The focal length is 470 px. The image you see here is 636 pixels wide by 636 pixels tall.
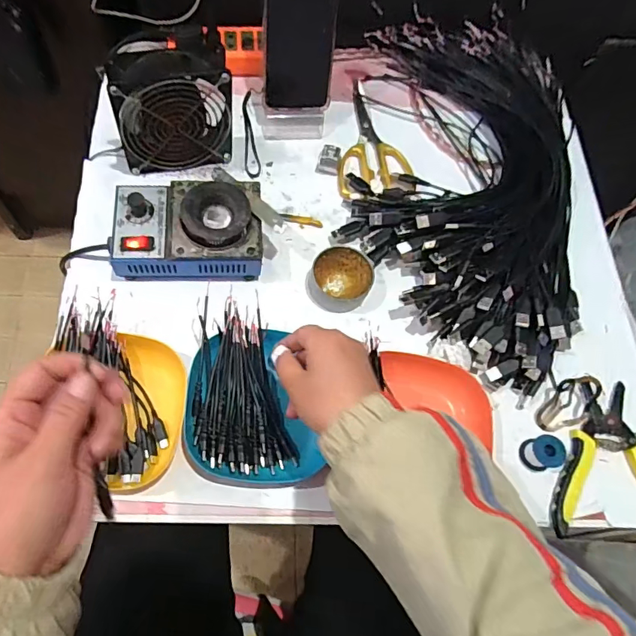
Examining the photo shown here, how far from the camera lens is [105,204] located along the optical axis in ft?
1.675

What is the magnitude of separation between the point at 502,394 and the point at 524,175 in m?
0.244

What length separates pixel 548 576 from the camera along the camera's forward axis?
1.000 ft

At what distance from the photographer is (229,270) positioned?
484 millimetres

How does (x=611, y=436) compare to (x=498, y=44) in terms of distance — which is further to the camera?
(x=498, y=44)

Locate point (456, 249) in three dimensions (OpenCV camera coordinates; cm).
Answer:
(13.7, -6.8, 51.6)

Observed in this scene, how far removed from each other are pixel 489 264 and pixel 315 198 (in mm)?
200

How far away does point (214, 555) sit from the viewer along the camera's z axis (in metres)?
0.506

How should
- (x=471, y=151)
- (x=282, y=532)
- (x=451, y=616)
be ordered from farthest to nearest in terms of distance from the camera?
(x=282, y=532), (x=471, y=151), (x=451, y=616)

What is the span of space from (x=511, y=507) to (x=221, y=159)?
45.6cm

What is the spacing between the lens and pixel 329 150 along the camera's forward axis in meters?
0.567

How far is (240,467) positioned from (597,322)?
15.96 inches

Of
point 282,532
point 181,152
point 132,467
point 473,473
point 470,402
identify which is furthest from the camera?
point 282,532

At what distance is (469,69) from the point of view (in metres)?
0.645

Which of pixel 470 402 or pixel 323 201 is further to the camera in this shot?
pixel 323 201

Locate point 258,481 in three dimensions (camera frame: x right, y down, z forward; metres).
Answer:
(-0.054, 0.146, 0.410)

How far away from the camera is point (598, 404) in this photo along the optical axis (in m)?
0.508

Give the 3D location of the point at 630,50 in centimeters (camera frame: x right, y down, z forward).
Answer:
(41.3, -35.7, 73.6)

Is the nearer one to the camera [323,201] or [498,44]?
[323,201]

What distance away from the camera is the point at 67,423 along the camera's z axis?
252mm

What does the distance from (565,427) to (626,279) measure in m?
0.651

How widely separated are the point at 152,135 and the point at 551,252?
0.441m

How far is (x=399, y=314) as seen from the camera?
1.699 ft
